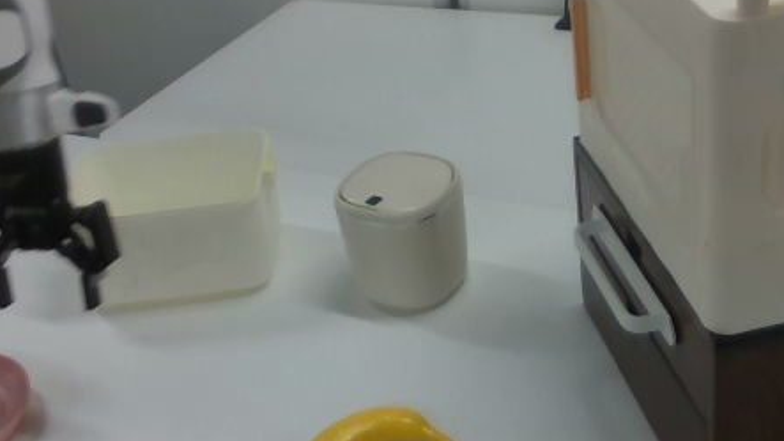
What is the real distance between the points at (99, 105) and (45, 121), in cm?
5.5
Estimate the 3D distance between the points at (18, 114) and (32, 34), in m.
0.071
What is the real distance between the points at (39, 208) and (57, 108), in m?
0.098
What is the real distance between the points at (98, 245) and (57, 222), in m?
0.044
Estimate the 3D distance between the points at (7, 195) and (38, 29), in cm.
15.2
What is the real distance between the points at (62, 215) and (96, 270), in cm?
6.0
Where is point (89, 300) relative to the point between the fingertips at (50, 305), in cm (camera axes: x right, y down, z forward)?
4.5, -0.6, -2.3
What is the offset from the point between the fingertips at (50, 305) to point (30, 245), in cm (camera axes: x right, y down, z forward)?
-0.7, -5.9, -3.2
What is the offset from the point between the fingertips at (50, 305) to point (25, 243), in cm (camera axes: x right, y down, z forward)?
-1.2, -6.0, -3.2
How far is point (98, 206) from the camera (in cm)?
100.5
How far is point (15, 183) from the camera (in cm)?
96.7
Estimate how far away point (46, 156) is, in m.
0.976
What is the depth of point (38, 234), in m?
1.000
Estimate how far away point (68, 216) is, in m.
1.000
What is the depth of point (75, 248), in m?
1.011
